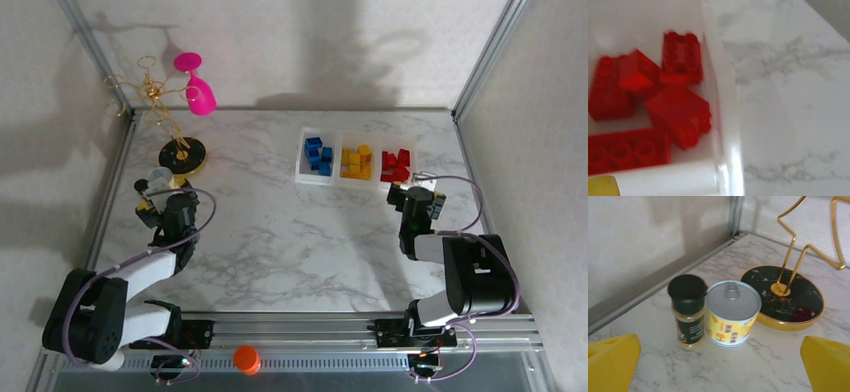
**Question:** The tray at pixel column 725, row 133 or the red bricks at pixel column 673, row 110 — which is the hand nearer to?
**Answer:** tray

